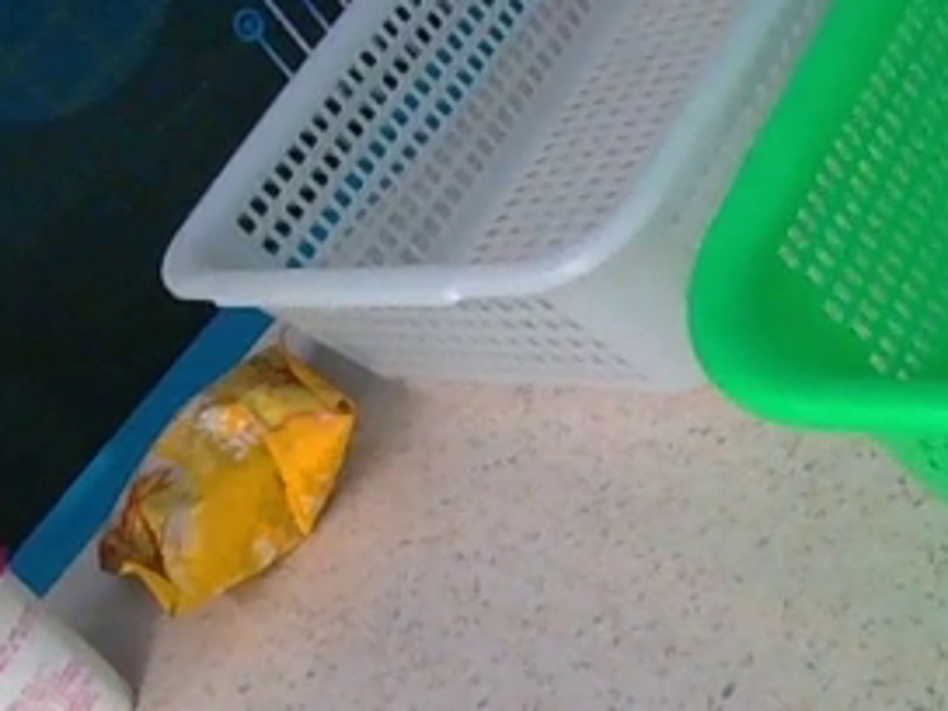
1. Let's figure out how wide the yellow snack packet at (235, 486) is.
My estimate is 11.0 centimeters.
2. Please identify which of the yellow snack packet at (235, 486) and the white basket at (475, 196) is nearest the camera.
The yellow snack packet sits closer.
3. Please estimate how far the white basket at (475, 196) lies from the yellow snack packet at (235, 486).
That's roughly 19.6 centimeters.
